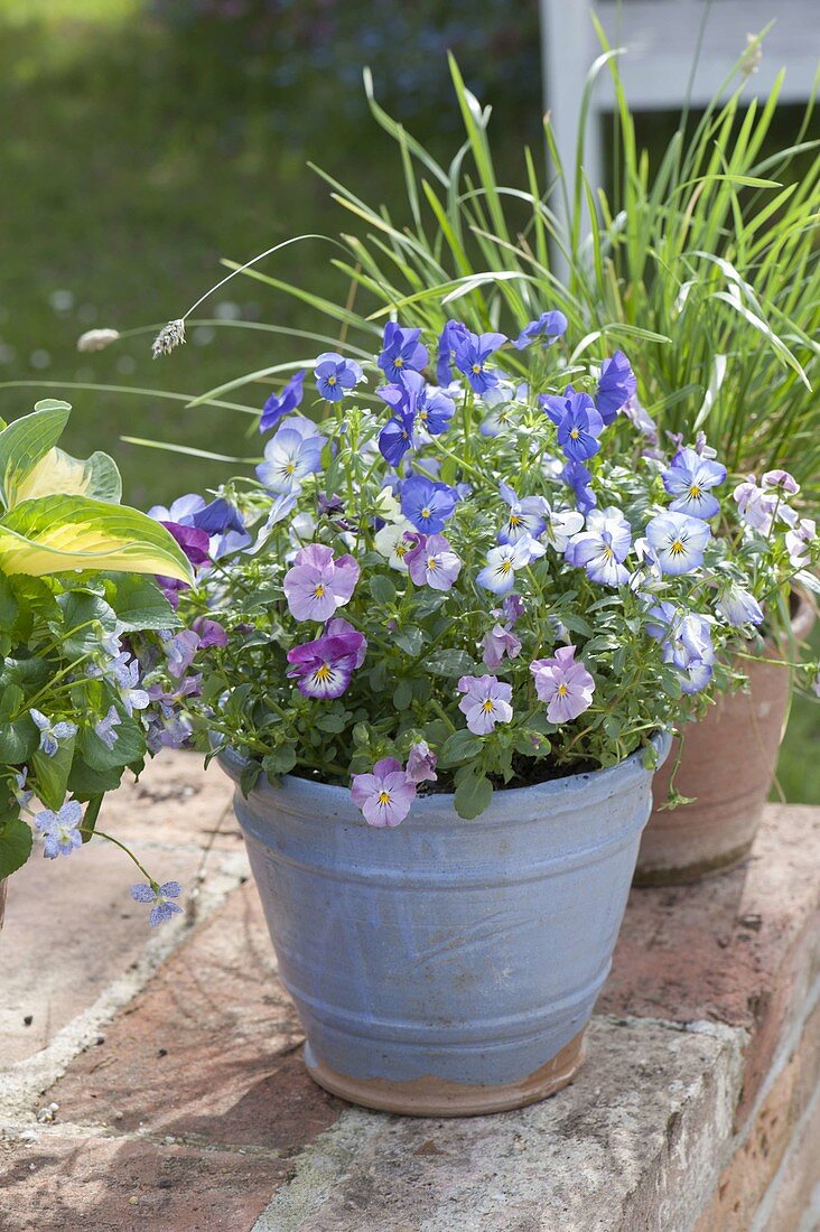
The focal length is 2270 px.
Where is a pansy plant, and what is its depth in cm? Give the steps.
Location: (474, 571)
Opposite edges: (54, 731), (800, 504)
Apparent size = √((800 - 54)² + (731 - 504)²) = 780 px
Real size ≈ 38.5 cm
Depth = focal length × real size / apparent size = 2270 × 38.5 / 780 = 112.0 cm
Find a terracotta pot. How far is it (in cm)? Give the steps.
Location: (720, 776)
Opposite edges: (665, 885), (809, 602)
Apparent size = √((809 - 665)² + (885 - 602)²) = 318 px
Real size ≈ 19.5 cm
Depth = focal length × real size / apparent size = 2270 × 19.5 / 318 = 139.2 cm
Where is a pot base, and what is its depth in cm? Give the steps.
Location: (450, 1091)
Opposite edges: (319, 1085), (571, 1081)
Apparent size = √((571 - 319)² + (1085 - 1081)²) = 252 px
Real size ≈ 13.1 cm
Depth = focal length × real size / apparent size = 2270 × 13.1 / 252 = 118.0 cm
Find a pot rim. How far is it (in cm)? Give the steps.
Location: (443, 801)
Opposite edges: (235, 783), (661, 764)
Apparent size = √((661 - 235)² + (783 - 764)²) = 426 px
Real size ≈ 20.8 cm
Depth = focal length × real size / apparent size = 2270 × 20.8 / 426 = 110.8 cm
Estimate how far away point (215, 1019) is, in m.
1.285
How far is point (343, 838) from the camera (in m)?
1.111
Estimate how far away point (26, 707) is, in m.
1.043
